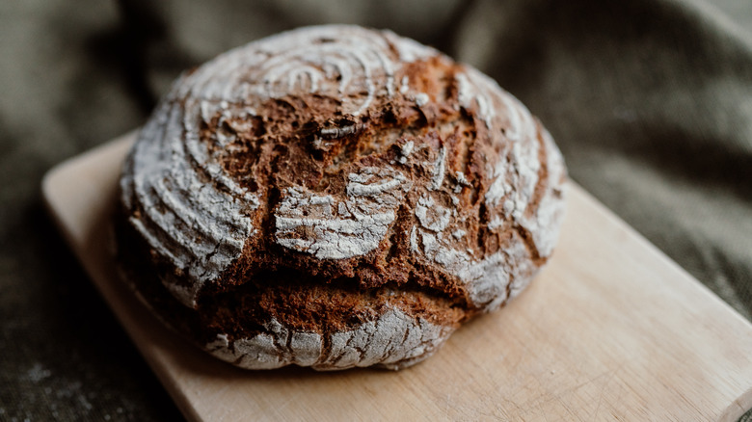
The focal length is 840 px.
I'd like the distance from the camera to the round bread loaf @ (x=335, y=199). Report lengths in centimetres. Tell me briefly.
Maybe 38.2cm.

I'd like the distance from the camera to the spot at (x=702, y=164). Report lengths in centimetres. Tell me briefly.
Maybe 52.6cm.

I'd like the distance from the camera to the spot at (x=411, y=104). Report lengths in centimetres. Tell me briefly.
Maybe 40.4cm.

